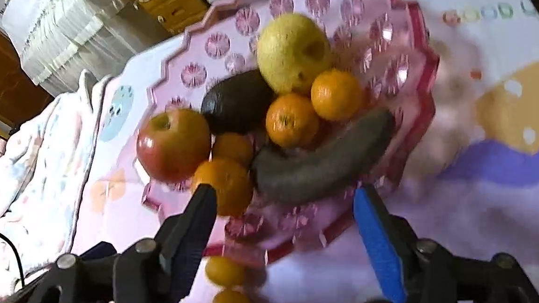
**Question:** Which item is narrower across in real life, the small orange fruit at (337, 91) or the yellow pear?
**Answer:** the small orange fruit

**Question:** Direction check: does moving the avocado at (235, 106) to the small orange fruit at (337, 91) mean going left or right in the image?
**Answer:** right

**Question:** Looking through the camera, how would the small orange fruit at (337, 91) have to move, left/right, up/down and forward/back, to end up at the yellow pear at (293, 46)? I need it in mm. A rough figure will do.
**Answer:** 32 mm to the left, then 36 mm up, then 12 mm forward

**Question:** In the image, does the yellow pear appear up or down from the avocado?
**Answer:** up

